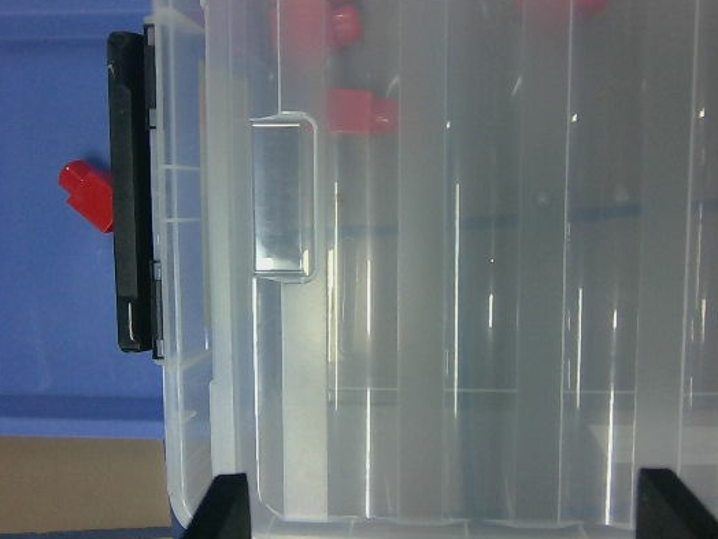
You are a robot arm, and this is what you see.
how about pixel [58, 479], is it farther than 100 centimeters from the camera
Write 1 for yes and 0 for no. 0
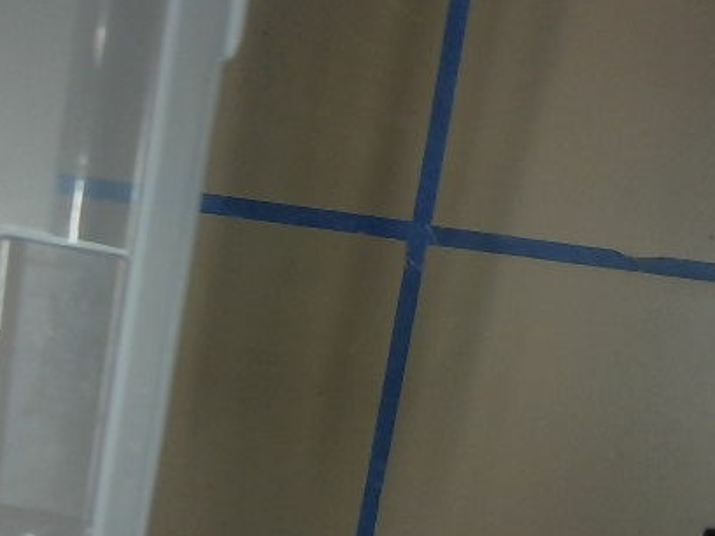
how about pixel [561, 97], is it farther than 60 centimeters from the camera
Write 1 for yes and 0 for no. 0
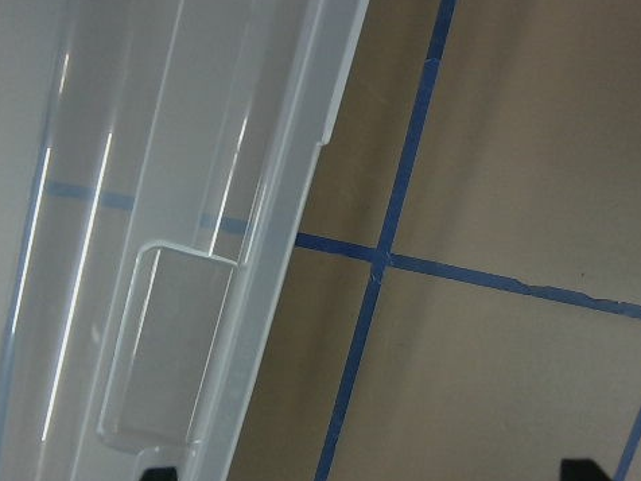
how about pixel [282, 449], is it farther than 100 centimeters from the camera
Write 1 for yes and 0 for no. 0
